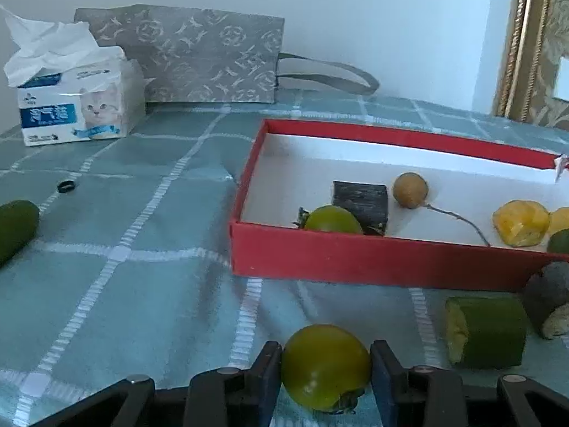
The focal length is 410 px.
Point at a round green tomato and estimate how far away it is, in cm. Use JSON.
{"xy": [324, 364], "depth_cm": 13.7}
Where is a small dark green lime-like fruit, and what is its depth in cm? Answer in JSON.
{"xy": [566, 240], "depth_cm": 25.1}
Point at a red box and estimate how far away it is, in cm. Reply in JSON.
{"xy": [263, 250], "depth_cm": 21.6}
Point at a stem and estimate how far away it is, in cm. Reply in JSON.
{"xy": [432, 207], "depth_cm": 29.3}
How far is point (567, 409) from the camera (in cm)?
7.5
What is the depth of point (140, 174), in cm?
32.4
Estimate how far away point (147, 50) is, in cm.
45.2
